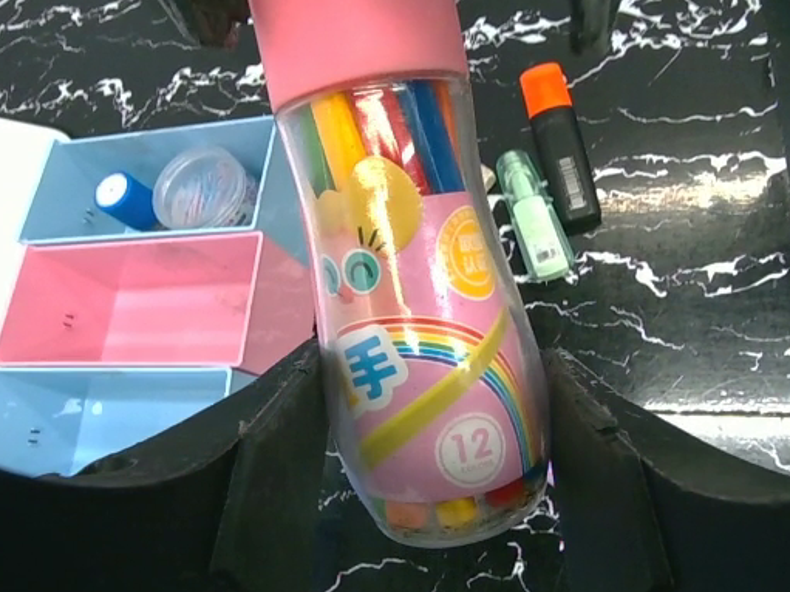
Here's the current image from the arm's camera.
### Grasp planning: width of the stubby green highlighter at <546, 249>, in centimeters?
2.4 centimeters, roughly.

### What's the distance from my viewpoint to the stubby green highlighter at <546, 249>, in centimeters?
The depth is 34.0 centimeters.

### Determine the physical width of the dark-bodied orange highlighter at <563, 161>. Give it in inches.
Roughly 1.1 inches.

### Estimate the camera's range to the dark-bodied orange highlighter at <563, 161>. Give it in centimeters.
The camera is 35.5 centimeters from the dark-bodied orange highlighter at <563, 161>.

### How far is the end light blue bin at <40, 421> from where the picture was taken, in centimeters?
Close to 37.3 centimeters.

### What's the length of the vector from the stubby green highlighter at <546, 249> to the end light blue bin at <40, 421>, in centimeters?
Close to 32.9 centimeters.

